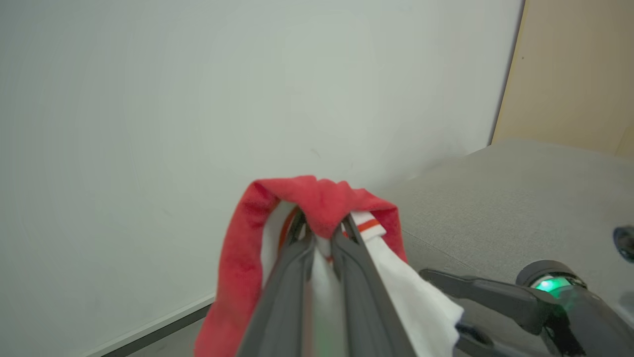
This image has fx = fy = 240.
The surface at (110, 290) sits 558 millimeters from the camera.
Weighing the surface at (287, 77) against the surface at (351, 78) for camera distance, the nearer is the surface at (287, 77).
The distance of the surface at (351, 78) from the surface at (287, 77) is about 227 millimeters.
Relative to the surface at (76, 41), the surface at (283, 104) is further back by 264 millimeters.
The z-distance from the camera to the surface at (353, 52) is 726 millimeters.
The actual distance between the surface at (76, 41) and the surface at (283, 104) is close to 423 millimeters.
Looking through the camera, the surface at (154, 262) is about 600 millimeters away.
